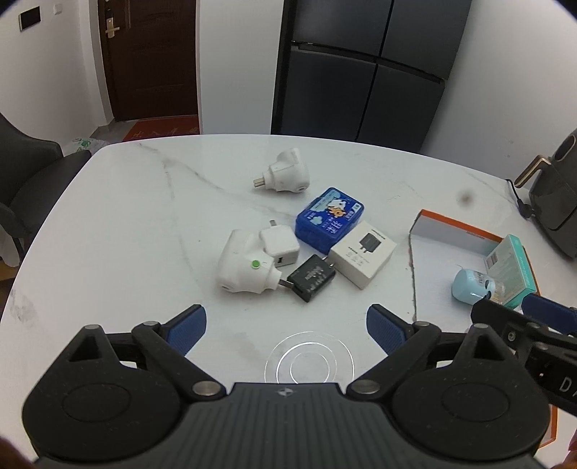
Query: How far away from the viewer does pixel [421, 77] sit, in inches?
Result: approx. 39.9 in
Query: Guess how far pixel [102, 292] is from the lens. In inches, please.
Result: approx. 10.5 in
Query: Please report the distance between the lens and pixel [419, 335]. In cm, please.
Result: approx. 8.7 cm
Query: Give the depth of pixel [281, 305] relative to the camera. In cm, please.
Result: approx. 28.9 cm
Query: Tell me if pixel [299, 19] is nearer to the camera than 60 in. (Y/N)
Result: Y
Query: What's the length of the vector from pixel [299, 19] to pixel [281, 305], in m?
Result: approx. 1.154 m
